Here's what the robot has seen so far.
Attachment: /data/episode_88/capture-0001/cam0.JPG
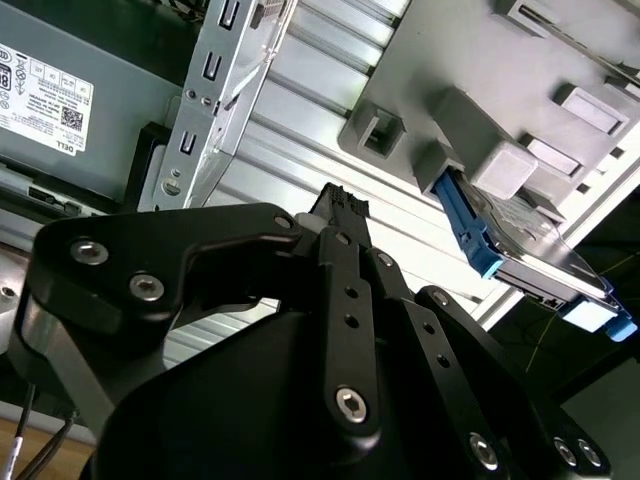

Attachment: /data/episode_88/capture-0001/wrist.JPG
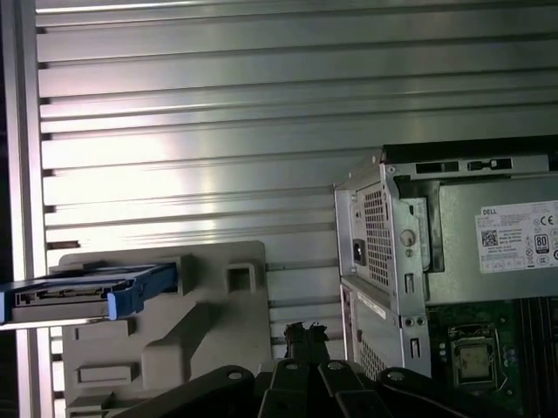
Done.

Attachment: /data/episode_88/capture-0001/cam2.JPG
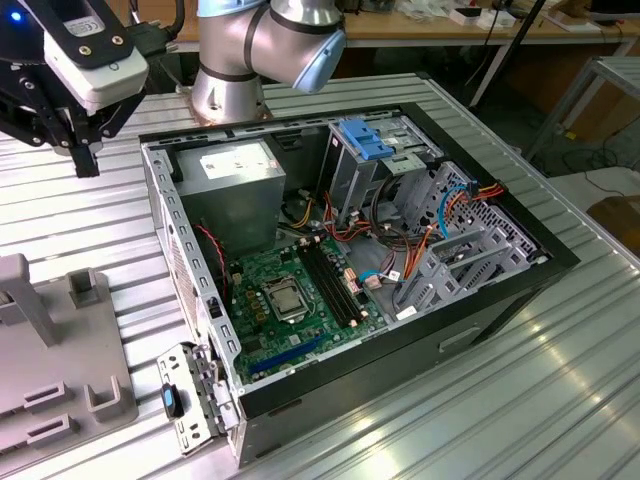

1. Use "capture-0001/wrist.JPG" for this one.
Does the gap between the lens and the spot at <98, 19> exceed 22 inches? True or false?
false
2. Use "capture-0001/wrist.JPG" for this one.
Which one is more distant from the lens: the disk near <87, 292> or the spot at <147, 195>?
spot at <147, 195>
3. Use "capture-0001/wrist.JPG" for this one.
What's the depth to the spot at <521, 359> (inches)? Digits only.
14.0
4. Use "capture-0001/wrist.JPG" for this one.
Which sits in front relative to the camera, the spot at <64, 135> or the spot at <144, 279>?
spot at <144, 279>
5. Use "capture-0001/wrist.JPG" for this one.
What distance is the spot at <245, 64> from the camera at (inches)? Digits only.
15.0
